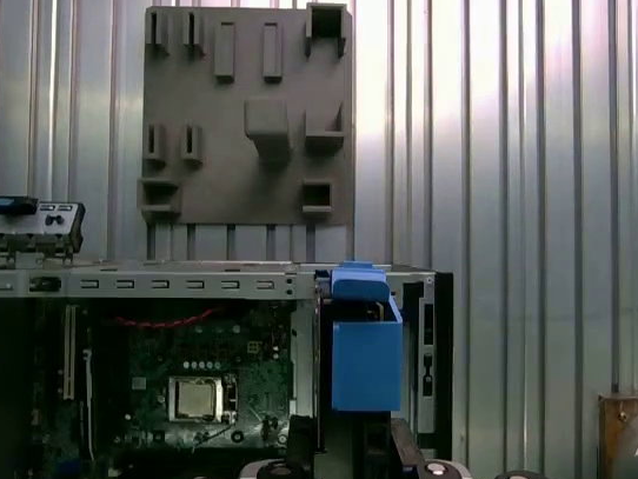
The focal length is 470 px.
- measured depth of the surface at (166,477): 43.7 centimeters
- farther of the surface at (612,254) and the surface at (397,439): The surface at (612,254)
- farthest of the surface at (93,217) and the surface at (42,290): The surface at (93,217)
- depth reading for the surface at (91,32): 46.6 centimeters
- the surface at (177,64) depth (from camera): 45.9 centimeters
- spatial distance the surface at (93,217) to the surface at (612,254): 53.4 centimeters
